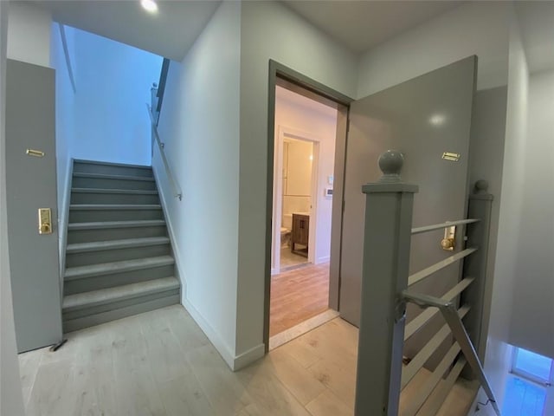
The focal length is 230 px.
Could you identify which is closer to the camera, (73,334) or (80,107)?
(73,334)

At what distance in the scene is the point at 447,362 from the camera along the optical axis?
125cm

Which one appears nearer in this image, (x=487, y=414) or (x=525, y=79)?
(x=487, y=414)

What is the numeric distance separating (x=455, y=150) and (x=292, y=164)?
4196 mm

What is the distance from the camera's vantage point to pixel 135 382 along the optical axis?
1.42 meters

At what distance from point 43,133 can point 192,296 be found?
1742 millimetres

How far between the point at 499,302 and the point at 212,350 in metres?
2.36

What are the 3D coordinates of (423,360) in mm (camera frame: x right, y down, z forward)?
(637, 664, 979)

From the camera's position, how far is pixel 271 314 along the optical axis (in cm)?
233

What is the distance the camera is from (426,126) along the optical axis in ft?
5.30

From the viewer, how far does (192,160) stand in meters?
2.16

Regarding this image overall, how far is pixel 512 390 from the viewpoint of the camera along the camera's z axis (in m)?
3.04

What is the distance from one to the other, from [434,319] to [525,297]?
1736mm

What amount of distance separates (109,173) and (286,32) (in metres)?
3.25

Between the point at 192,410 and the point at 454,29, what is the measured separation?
3.02m

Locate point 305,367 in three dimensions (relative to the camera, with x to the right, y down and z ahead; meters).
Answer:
(0.21, 1.14, 1.61)

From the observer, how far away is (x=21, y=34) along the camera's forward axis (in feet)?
5.52

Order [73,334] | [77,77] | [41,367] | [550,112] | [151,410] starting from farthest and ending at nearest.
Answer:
[77,77], [550,112], [73,334], [41,367], [151,410]

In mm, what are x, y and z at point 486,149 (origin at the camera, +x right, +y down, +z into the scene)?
(1416, -396, 1526)

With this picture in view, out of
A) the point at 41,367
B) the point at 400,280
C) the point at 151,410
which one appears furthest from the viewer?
the point at 41,367

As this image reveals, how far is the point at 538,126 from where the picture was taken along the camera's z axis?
2.30 metres

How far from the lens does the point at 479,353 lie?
156 cm
